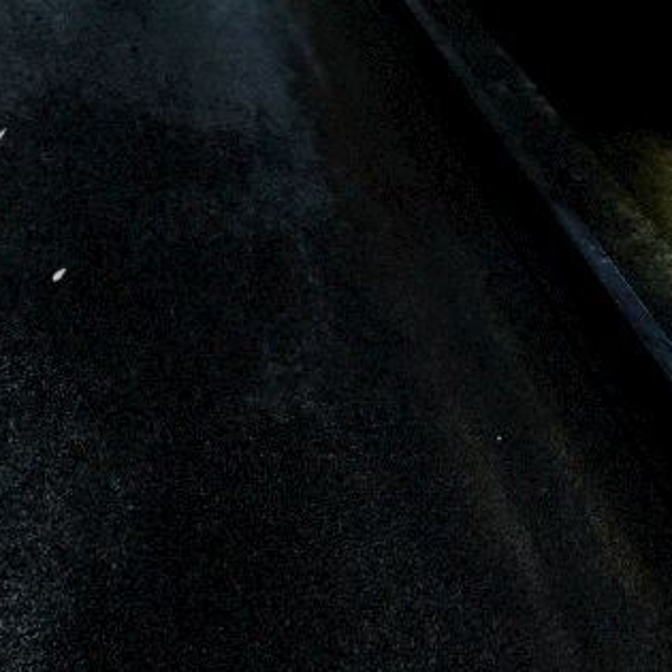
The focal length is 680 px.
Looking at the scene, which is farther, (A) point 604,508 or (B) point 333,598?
(A) point 604,508

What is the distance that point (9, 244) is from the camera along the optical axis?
3575 mm

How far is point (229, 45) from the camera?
20.8ft

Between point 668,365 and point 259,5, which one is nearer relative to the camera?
point 668,365

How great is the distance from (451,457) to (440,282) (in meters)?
1.56

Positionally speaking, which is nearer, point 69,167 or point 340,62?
point 69,167

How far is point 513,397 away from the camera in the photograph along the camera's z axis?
496 centimetres

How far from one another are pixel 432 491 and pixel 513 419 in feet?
3.29

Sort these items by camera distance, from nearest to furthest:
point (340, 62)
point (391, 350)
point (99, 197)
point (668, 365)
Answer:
point (99, 197) → point (391, 350) → point (668, 365) → point (340, 62)

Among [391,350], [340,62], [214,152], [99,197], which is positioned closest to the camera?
[99,197]

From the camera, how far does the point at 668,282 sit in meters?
7.66

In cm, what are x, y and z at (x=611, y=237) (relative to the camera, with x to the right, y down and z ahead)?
(288, -113, 792)

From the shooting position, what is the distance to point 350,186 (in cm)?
570

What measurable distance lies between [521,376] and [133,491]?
2.97 m

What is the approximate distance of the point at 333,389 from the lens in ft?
13.7

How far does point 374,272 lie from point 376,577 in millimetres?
2192

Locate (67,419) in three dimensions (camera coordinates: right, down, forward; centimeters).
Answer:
(-127, 39, 317)

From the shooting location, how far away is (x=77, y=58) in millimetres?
4983

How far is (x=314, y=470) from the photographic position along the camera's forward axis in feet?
12.3

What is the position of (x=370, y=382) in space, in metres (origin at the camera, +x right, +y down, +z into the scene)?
(0.17, 0.25, 4.36)

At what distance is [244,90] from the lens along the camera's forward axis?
5905mm

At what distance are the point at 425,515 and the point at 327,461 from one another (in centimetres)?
58

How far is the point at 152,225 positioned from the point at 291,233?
3.54ft
